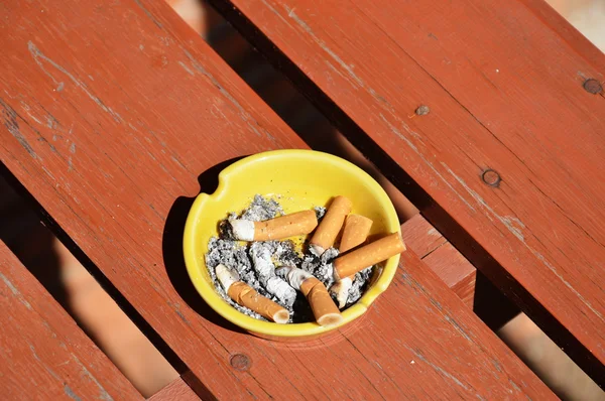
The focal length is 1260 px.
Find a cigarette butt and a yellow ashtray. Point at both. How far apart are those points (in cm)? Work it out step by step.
Cigarette butt: pixel (275, 227), depth ≈ 50.3 cm
Yellow ashtray: pixel (292, 195), depth ≈ 52.5 cm
Offset across the image ≈ 1.4 cm
Depth offset = 52.5 − 50.3 = 2.2 cm
Total distance = √(offset across the image² + depth offset²) = √(1.4² + 2.2²) = 2.6 cm
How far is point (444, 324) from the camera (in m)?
0.501
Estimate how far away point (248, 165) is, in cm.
51.1
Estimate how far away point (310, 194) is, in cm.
52.4
